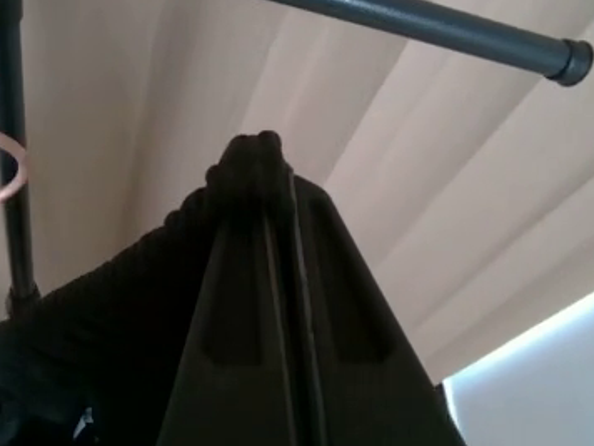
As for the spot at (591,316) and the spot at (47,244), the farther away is the spot at (591,316).
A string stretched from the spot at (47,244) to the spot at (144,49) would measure 49.4 centimetres.
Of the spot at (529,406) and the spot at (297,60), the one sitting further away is the spot at (529,406).
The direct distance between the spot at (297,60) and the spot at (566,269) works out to 70.2 centimetres.
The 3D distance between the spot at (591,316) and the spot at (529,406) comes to 25.3 centimetres.
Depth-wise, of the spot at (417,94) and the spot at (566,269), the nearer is the spot at (417,94).
